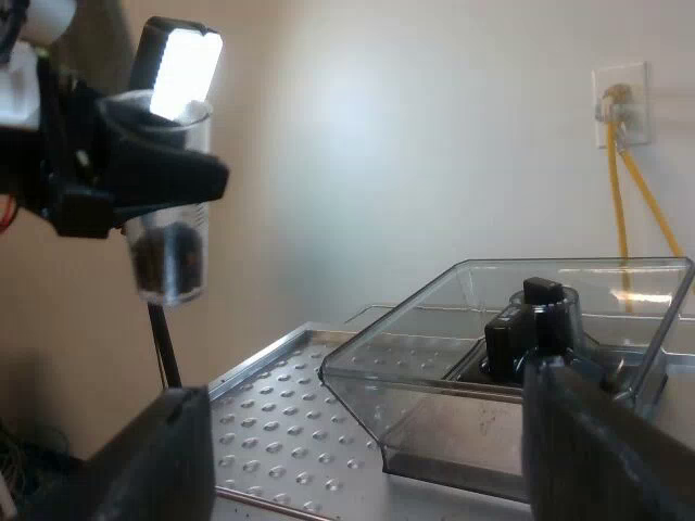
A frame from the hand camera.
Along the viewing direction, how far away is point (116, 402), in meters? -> 2.161 m.
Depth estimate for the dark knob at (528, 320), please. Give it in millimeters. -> 321 mm.
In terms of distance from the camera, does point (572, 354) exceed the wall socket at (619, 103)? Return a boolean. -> False
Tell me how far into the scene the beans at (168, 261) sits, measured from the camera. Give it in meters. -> 0.380 m.
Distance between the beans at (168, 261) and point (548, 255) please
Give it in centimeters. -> 86.5 cm.
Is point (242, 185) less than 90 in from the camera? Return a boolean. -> True
